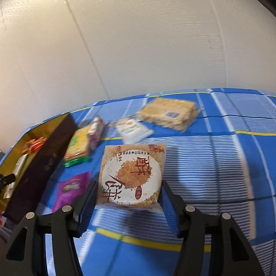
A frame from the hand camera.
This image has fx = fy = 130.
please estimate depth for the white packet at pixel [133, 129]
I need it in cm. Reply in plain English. Relative to the camera, the white packet at pixel [133, 129] sits at a depth of 22.3 centimetres.
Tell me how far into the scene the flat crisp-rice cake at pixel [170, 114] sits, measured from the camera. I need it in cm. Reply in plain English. In this image, the depth of the flat crisp-rice cake at pixel [170, 114] is roughly 20.6 centimetres.
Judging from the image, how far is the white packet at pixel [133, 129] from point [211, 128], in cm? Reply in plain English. The vector from the white packet at pixel [133, 129] to point [211, 128] has a length of 13.2 centimetres.
